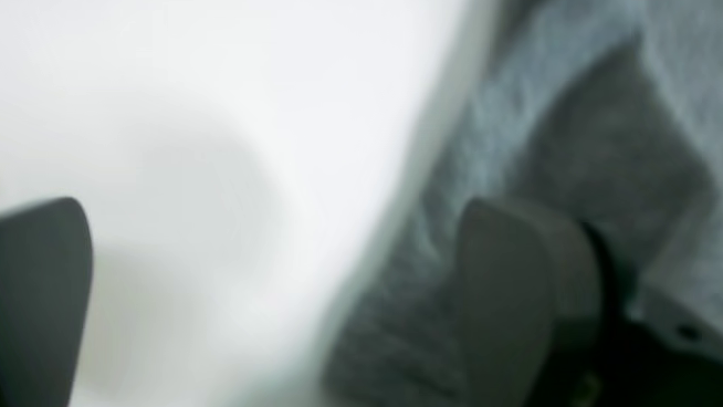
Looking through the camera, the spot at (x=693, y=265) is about 14.5 cm away.
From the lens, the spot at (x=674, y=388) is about 7.0 cm away.
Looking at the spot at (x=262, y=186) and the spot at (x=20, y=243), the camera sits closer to the spot at (x=20, y=243).
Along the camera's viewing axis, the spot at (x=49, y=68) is 15.4 cm out.
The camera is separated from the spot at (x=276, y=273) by 15.7 cm.
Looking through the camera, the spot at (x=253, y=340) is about 15.2 cm away.
